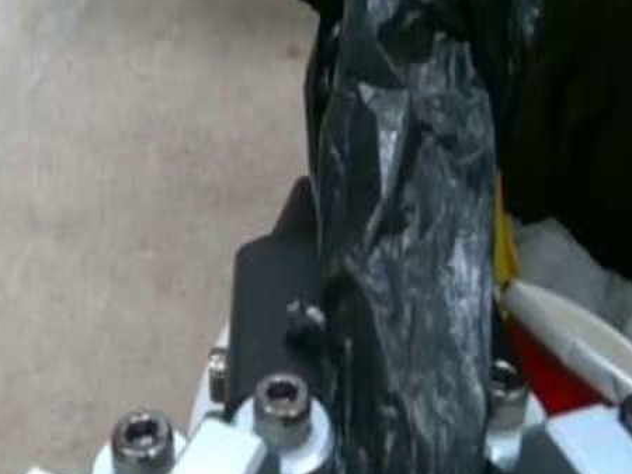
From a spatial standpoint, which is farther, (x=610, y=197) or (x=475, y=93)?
(x=610, y=197)

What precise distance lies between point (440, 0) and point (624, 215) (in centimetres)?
20.4

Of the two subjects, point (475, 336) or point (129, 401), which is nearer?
point (475, 336)

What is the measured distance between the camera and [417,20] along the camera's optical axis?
0.12m

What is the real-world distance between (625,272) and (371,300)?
24.3 cm

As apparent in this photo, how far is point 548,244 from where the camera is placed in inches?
12.15

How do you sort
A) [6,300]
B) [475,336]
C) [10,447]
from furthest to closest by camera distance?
[6,300]
[10,447]
[475,336]

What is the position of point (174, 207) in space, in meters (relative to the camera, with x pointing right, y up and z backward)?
(-0.124, 0.019, -0.587)

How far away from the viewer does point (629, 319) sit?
282 millimetres

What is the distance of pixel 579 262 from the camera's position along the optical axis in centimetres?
30.3

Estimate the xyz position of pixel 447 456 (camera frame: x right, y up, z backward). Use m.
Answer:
(0.018, -0.023, -0.100)

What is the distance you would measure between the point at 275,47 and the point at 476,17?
0.57 meters

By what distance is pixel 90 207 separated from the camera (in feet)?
1.96

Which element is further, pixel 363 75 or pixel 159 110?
pixel 159 110

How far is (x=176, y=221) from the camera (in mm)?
580

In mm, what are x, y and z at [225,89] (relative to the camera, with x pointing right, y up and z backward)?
(-89, 106, -656)

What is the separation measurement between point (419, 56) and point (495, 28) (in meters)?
0.02

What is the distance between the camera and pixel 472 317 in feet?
0.35

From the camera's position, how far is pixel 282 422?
3.95 inches

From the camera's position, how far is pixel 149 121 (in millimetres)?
643

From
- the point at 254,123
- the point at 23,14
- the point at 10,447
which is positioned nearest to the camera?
the point at 10,447

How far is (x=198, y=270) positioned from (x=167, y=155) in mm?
109

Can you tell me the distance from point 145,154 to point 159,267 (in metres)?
0.10
